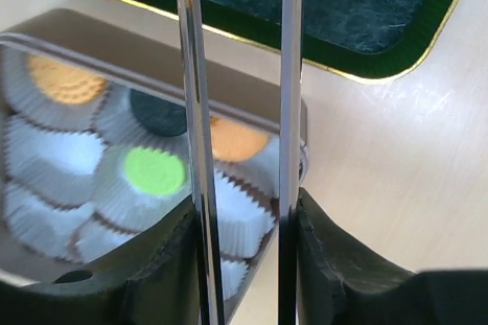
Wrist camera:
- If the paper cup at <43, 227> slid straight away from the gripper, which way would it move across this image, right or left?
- left
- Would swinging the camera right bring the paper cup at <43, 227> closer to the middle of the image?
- no
